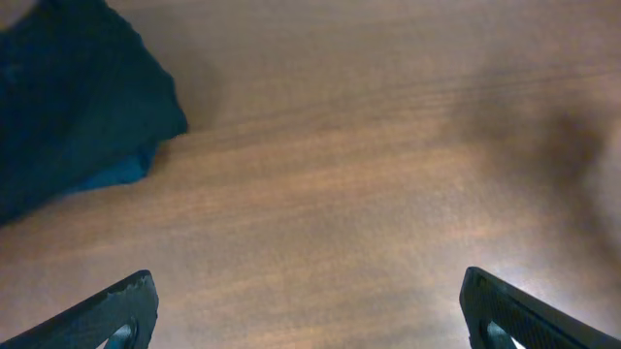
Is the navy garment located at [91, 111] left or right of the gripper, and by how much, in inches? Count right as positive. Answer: -9.1
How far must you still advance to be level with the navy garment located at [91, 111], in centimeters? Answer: 25.3
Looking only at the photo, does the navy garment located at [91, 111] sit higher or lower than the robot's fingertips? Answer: higher
